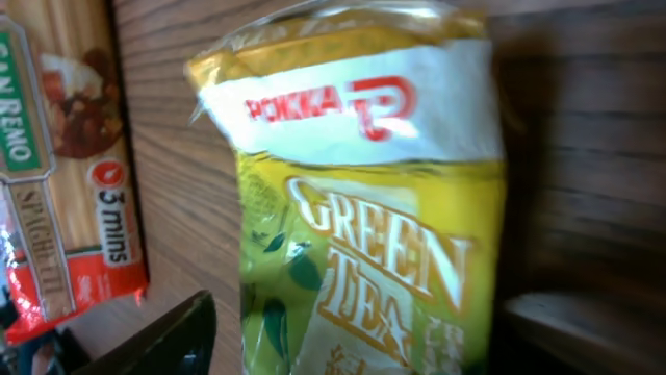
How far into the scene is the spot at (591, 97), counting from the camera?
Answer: It's roughly 0.066 metres from the lens.
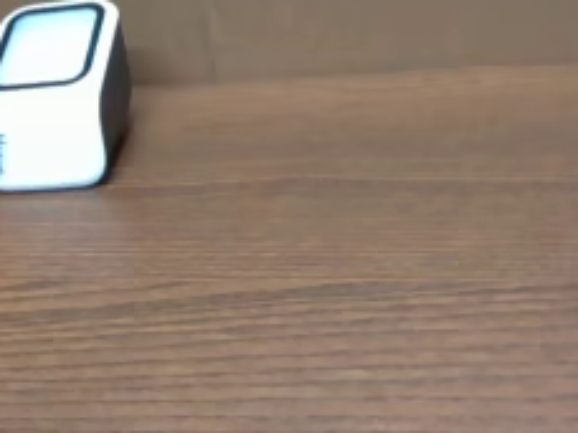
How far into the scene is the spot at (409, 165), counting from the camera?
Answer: It's roughly 0.501 metres from the lens.
